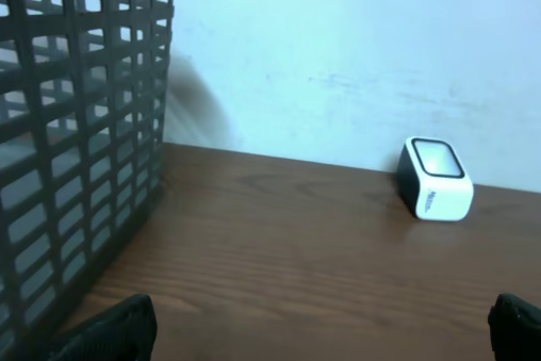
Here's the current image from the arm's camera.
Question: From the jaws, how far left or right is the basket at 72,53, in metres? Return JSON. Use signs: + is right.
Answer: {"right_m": -0.145}

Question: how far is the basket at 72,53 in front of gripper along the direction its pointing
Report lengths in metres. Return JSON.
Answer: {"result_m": 0.144}

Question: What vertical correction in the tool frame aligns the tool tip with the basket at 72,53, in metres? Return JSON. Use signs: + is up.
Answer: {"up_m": 0.057}

